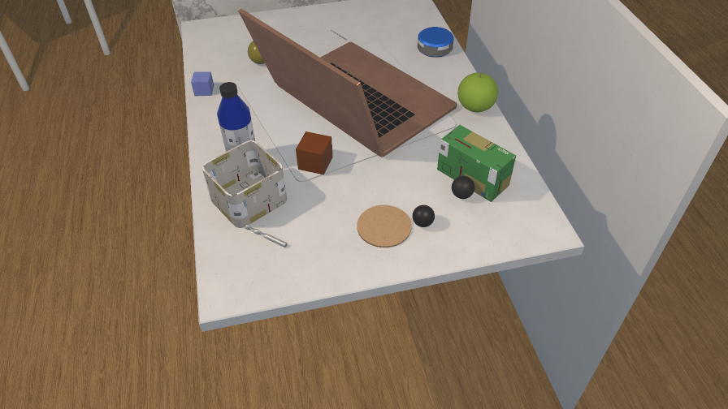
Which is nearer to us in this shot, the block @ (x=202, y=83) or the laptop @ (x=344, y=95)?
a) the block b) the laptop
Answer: b
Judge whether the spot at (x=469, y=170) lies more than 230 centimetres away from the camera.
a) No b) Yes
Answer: a
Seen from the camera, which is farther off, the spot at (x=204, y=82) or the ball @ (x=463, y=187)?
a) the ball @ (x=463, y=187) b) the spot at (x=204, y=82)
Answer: b
